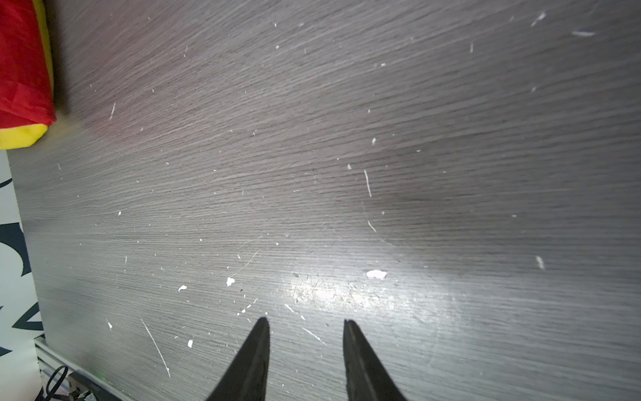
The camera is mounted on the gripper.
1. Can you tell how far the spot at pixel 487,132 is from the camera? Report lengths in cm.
Depth: 11.4 cm.
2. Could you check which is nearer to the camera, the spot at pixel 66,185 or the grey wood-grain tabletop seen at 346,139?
The grey wood-grain tabletop seen at 346,139 sits closer.
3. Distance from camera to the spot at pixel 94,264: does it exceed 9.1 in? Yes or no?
Yes
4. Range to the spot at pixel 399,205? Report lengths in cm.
It's roughly 13.8 cm from the lens.
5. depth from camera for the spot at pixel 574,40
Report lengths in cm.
About 9.7 cm.
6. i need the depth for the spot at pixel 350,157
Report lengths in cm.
14.8 cm from the camera.
